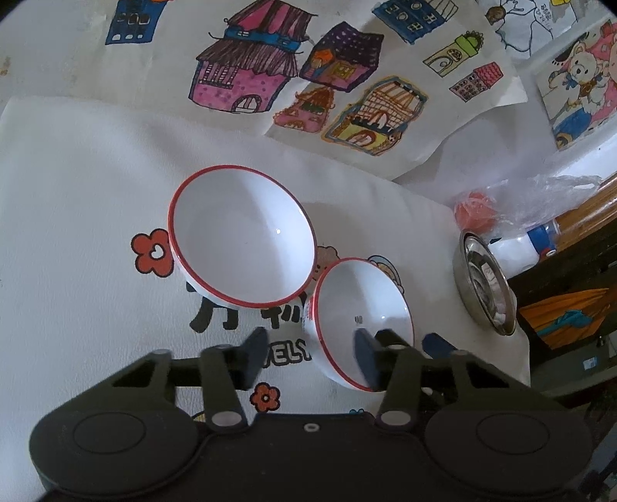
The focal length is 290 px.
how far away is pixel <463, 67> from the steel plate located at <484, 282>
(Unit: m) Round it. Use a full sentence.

In the real scene, the steel plate located at <484, 282> and pixel <463, 67> are separated by 0.32 m, point to point.

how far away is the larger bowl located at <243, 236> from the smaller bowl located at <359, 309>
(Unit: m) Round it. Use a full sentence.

In the real scene, the smaller bowl located at <359, 309> and the larger bowl located at <243, 236> are separated by 0.09 m, point to point.

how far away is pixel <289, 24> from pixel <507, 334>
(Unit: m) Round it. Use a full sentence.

In the real scene, pixel <507, 334> and pixel <289, 24> are separated by 0.44 m, point to point.

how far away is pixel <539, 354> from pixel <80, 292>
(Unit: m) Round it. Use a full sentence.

In the real scene, pixel <80, 292> and pixel <539, 354> are separated by 1.59 m, point to point.

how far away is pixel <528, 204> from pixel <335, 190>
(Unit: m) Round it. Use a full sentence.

In the real scene, pixel <335, 190> and pixel <528, 204> are separated by 0.31 m, point to point.

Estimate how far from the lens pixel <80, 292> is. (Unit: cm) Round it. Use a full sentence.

The distance from the camera to pixel <80, 292> is 12 cm.

